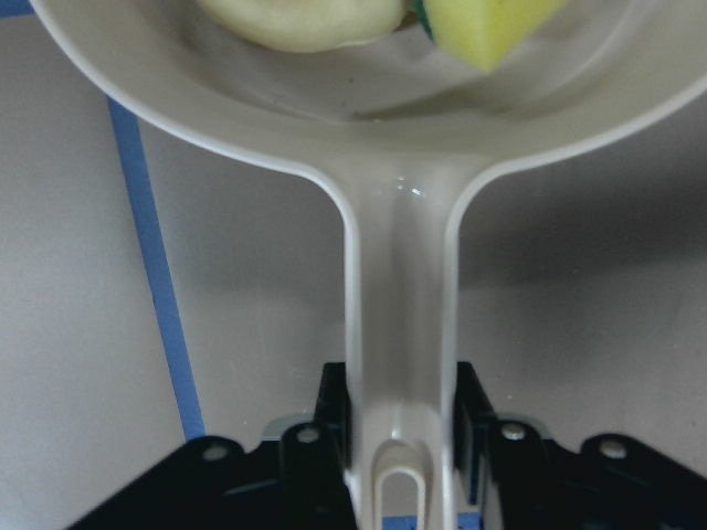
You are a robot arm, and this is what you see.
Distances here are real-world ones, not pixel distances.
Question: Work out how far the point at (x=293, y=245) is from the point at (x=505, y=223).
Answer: roughly 85mm

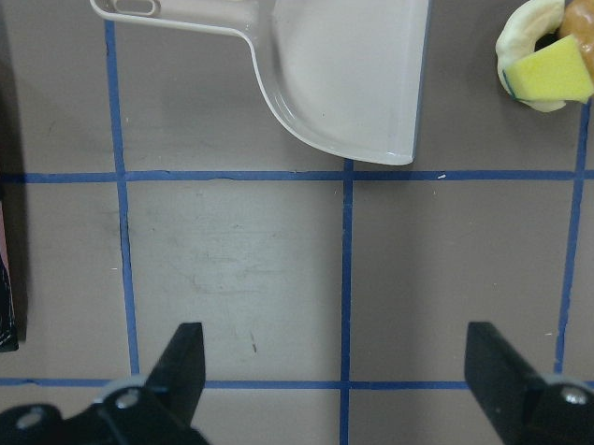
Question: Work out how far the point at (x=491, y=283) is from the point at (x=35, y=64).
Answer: roughly 525mm

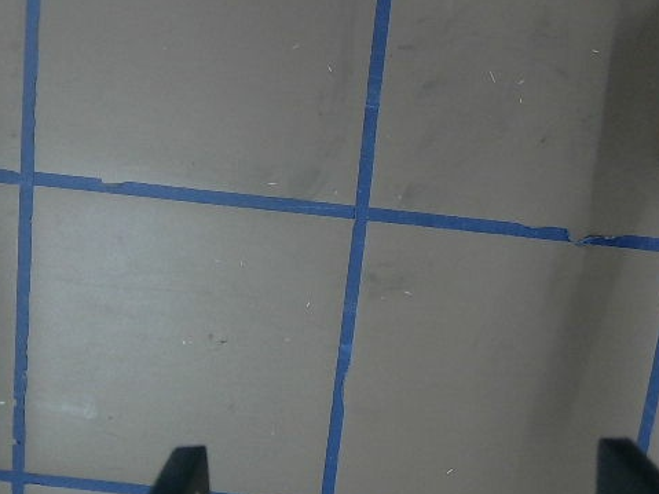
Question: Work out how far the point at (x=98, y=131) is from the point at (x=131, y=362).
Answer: roughly 175mm

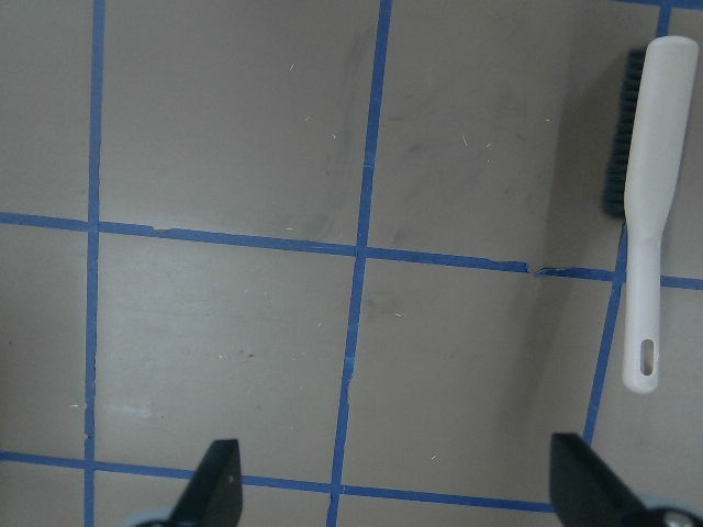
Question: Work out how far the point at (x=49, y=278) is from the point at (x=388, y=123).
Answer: roughly 340mm

